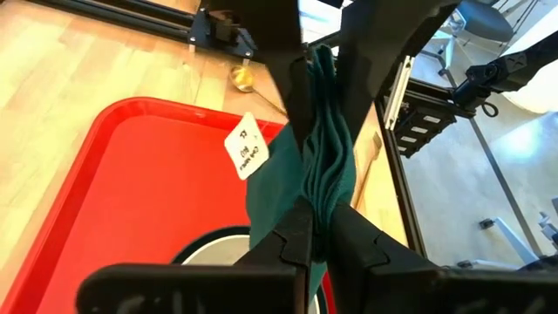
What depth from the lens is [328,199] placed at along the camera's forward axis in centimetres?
9.8

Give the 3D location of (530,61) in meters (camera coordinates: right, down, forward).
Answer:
(0.525, -0.208, 0.588)

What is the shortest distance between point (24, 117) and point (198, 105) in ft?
0.764

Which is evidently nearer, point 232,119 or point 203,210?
point 203,210

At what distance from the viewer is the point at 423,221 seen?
1507 mm

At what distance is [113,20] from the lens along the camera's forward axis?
1.705 feet

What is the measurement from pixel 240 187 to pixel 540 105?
132.75 inches

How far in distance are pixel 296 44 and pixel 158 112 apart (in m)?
0.399

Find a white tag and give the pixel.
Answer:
[246, 149]

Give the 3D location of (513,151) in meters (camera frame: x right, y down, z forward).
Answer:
(1.835, -0.070, 2.201)

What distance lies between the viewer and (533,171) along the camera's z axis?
2.122 metres

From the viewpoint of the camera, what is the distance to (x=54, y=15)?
19.29 inches

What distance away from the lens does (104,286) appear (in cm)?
3.5

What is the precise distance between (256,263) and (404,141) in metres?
0.795

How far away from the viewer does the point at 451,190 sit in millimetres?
1715

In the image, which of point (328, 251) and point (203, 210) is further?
point (203, 210)

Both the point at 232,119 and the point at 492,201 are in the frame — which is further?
the point at 492,201

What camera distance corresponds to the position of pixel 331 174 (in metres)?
0.104
